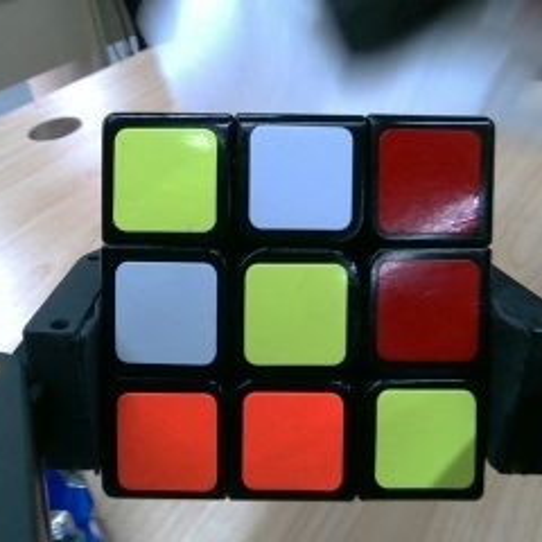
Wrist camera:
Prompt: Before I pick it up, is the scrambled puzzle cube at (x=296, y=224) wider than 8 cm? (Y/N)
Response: N.

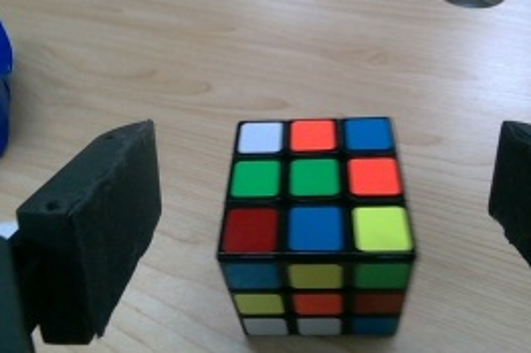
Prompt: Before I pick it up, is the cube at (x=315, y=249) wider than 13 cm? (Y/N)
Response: N.

